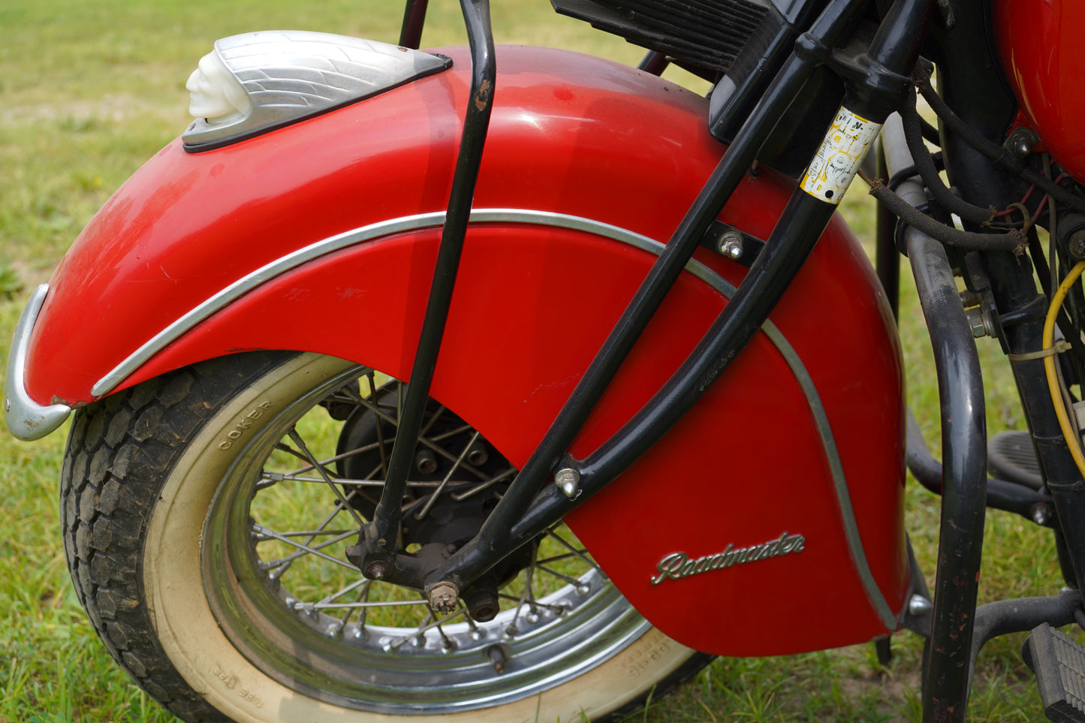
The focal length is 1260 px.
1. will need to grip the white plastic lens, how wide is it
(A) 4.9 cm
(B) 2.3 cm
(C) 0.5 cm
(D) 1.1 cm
(A) 4.9 cm
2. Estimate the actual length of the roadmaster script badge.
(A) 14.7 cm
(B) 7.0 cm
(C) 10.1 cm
(A) 14.7 cm
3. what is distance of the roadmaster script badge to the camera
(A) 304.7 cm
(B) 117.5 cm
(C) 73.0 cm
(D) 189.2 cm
(B) 117.5 cm
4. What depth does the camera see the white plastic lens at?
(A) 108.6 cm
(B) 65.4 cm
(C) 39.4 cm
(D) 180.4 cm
(A) 108.6 cm
